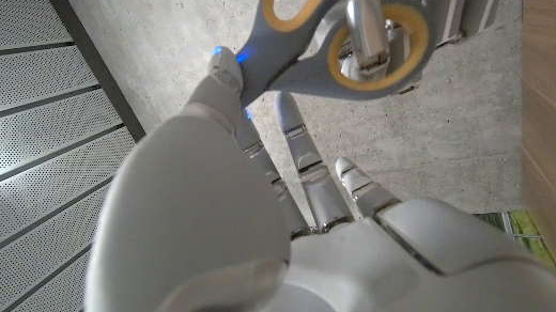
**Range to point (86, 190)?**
108.8 cm

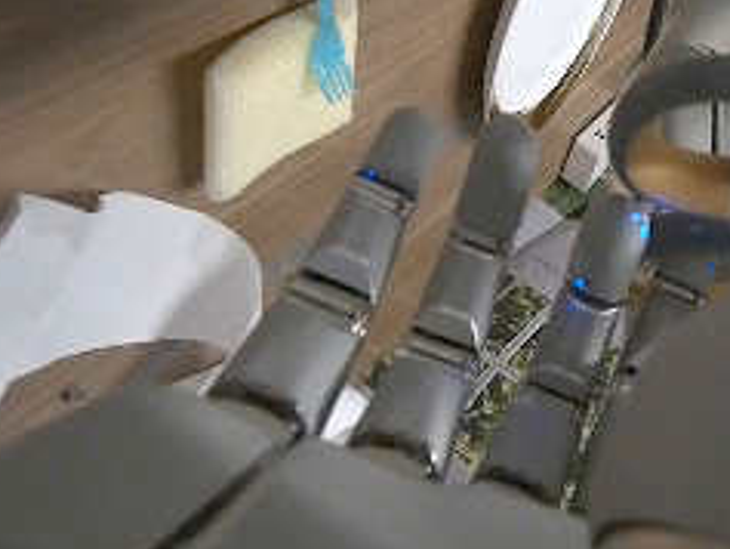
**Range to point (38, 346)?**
37.3 cm

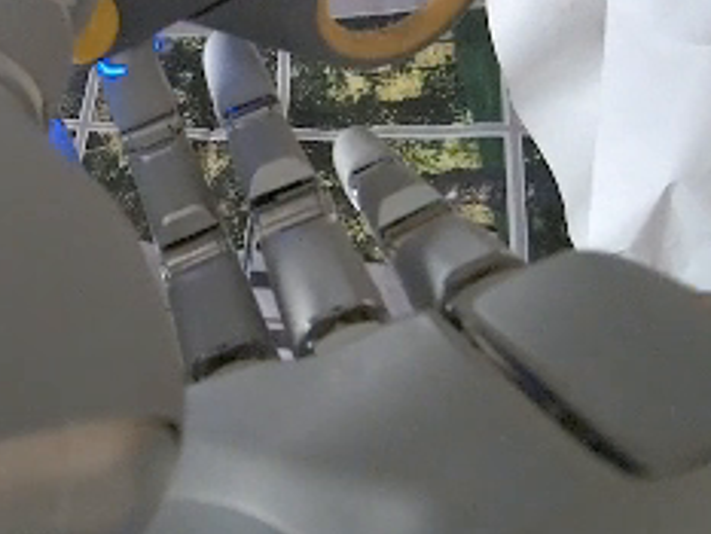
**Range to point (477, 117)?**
65.4 cm

